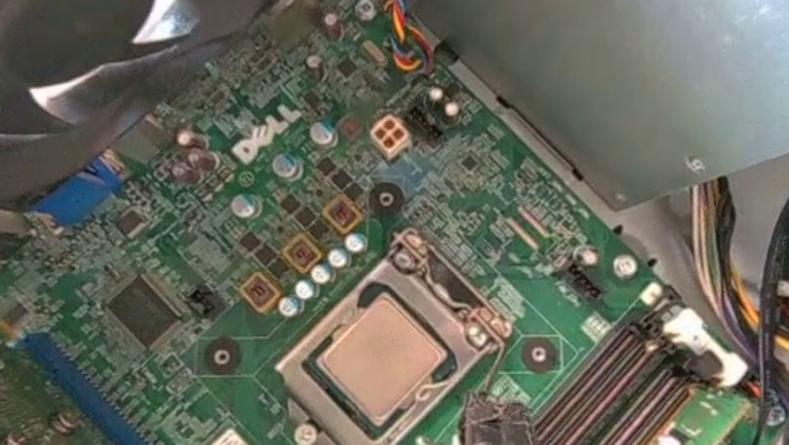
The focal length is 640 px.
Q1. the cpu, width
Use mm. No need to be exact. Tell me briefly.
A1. 34mm

